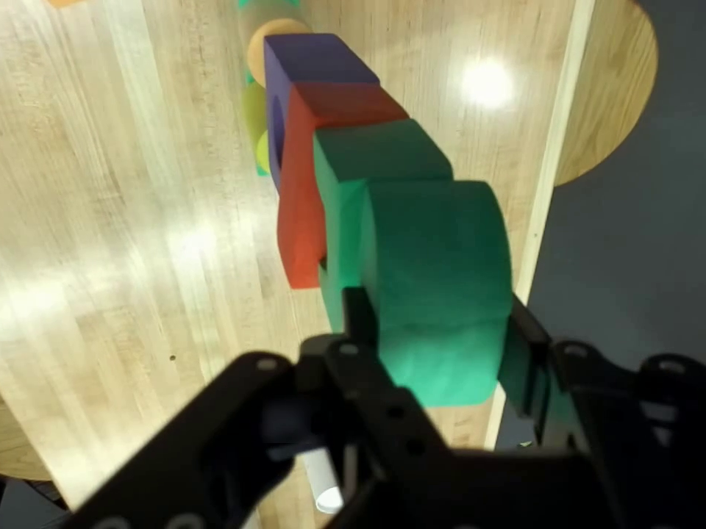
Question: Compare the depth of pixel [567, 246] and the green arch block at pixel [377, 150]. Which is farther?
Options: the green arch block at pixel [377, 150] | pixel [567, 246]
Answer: pixel [567, 246]

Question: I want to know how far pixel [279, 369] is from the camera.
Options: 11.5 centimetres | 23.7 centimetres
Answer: 11.5 centimetres

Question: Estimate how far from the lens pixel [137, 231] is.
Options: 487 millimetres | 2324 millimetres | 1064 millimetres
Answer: 487 millimetres

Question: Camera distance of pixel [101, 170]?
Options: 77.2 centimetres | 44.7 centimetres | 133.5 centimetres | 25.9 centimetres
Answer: 44.7 centimetres

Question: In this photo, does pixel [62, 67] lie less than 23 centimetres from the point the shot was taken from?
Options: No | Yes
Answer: No

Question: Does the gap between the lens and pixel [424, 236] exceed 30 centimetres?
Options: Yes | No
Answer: No

